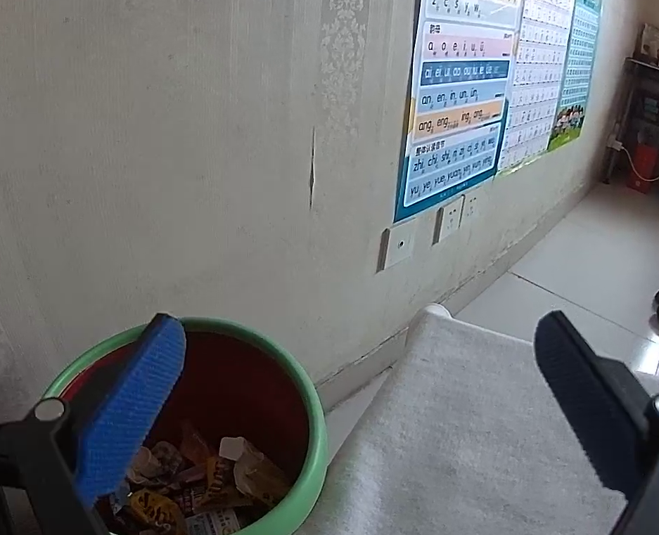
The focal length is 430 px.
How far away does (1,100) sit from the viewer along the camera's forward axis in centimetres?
27.8

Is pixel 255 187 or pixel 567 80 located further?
pixel 567 80

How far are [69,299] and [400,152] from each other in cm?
54.1

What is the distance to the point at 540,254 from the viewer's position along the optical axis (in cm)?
144.8

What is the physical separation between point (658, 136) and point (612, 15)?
0.99 metres

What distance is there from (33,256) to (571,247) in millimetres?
1668

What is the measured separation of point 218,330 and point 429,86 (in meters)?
0.53

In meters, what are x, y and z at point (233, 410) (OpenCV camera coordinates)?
(-0.102, 0.154, 0.436)

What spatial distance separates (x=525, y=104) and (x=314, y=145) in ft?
2.33

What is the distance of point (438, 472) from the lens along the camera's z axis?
314 millimetres

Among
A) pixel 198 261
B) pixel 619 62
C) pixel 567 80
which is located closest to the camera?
pixel 198 261

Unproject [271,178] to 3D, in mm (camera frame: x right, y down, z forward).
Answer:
(-74, -111, 535)

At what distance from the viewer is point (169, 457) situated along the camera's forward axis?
0.44 metres

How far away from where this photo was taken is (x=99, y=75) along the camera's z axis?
331 millimetres

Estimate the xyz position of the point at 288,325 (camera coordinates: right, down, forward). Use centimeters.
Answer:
(-6.6, 9.5, 69.5)

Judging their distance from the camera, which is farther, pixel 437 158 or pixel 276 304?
pixel 437 158

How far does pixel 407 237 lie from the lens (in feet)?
2.69

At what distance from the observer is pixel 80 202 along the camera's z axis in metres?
0.38

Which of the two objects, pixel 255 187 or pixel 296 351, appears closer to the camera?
pixel 255 187

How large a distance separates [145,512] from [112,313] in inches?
8.95

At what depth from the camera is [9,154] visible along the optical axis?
30.6 cm

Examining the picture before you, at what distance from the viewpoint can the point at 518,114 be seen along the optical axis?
0.96 m

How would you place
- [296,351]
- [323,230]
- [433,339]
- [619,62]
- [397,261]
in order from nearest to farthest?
[433,339], [323,230], [296,351], [397,261], [619,62]
